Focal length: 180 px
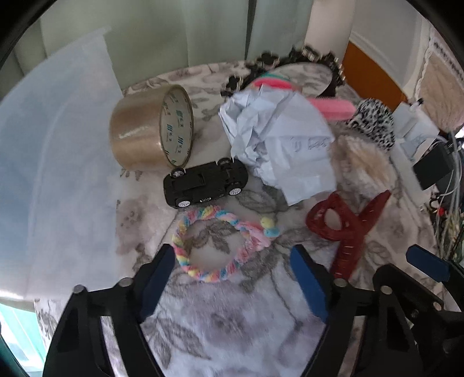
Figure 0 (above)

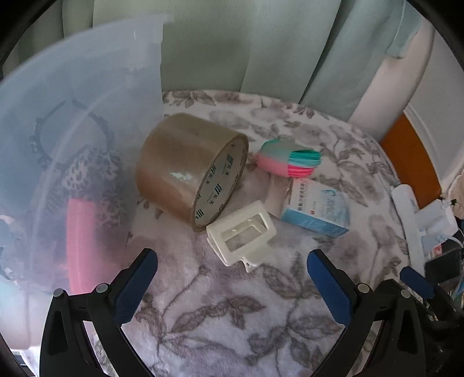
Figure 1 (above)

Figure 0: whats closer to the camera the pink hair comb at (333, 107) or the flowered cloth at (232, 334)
flowered cloth
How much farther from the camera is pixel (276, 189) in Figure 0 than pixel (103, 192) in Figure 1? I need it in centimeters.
3.9
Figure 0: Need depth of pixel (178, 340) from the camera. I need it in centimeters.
10.9
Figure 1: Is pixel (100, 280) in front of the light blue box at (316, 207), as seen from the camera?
yes
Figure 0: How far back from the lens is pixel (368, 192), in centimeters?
15.1
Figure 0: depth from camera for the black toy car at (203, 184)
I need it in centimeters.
14.1
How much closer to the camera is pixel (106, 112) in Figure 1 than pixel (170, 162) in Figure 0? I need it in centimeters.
5.4
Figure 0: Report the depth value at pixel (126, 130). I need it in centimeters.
12.2
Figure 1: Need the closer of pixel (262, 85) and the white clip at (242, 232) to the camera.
white clip at (242, 232)
